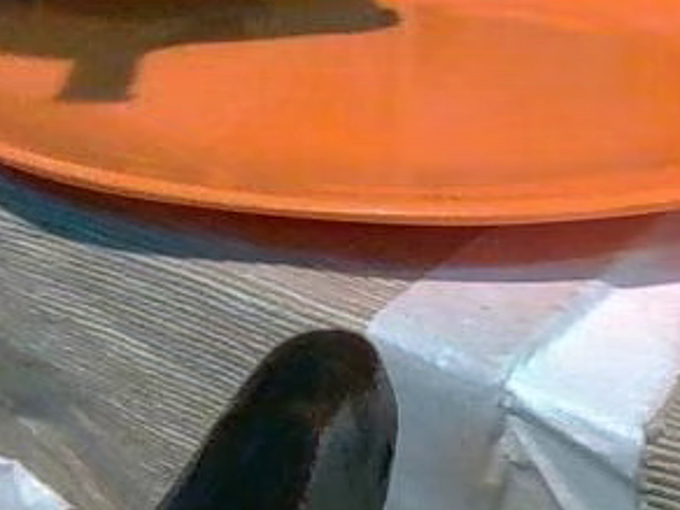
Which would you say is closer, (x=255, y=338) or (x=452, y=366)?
(x=452, y=366)

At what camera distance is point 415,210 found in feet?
0.452

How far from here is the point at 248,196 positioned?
14.7 centimetres

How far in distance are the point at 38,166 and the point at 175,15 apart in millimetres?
115

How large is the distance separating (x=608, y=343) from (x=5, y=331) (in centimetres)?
12.8

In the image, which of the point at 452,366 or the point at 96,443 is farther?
the point at 96,443

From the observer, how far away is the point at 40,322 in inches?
7.54

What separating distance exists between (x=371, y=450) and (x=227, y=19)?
198 mm

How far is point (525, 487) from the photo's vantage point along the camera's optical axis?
0.127 m

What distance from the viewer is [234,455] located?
3.00 inches

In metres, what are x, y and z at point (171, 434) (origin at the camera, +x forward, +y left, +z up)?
(0.173, 0.029, -0.032)

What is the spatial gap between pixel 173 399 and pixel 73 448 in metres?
0.047

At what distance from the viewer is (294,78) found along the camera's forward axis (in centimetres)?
24.0

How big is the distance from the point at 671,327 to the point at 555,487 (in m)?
0.031

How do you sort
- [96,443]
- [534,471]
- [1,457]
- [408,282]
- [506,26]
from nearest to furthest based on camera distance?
[534,471]
[408,282]
[96,443]
[1,457]
[506,26]

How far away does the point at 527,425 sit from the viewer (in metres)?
0.124

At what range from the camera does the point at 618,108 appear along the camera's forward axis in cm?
20.8

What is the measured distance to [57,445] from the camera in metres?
0.212

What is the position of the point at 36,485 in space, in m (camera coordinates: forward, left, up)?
(0.234, 0.070, -0.055)

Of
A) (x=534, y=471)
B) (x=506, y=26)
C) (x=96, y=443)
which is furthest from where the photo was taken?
(x=506, y=26)

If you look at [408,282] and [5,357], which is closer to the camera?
[408,282]

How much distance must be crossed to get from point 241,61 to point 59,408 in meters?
0.097

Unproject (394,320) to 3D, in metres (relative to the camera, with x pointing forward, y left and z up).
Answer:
(0.140, -0.008, -0.010)
